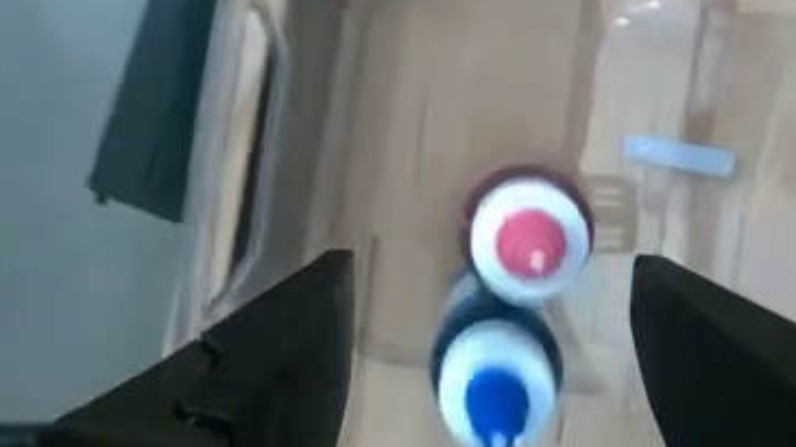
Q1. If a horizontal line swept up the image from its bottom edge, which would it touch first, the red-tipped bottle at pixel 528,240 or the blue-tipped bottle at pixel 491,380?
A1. the blue-tipped bottle

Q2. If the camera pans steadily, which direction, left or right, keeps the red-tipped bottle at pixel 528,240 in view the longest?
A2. right

